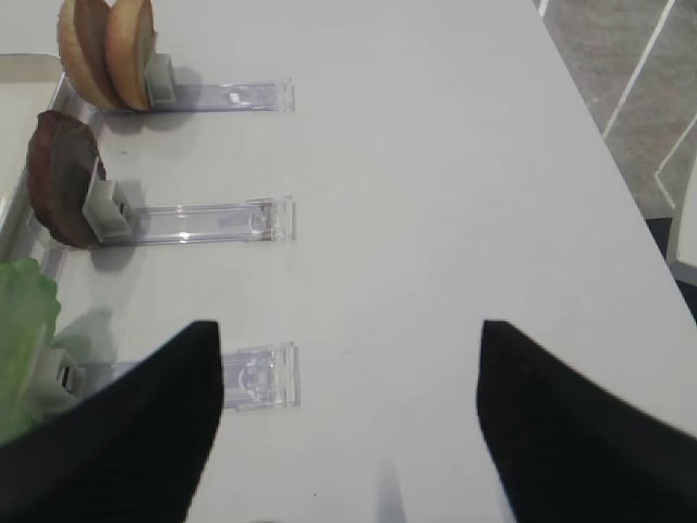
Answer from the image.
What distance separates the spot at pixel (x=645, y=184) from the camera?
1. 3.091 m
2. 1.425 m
2.
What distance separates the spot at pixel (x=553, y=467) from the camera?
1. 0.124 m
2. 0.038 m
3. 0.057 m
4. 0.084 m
4.
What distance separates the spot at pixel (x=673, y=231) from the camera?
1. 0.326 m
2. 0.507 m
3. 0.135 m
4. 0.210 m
2.
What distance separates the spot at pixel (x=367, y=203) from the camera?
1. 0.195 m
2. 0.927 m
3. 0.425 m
3.
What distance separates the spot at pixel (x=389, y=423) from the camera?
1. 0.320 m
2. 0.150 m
1.
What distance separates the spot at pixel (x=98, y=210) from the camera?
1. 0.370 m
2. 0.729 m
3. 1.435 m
1.
